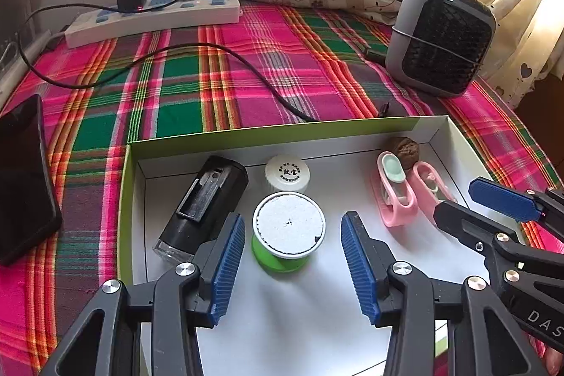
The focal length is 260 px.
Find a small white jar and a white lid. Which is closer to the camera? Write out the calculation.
Small white jar: at (287, 173), depth: about 15.1 cm
White lid: at (289, 231), depth: about 11.4 cm
Compare the depths: 11.4 < 15.1
Answer: white lid
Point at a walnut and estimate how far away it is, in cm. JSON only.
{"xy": [402, 147], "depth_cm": 17.6}
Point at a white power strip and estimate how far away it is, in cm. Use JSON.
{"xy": [152, 16], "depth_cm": 26.6}
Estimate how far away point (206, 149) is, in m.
0.147
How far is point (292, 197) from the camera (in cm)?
12.6
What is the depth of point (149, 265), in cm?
11.7
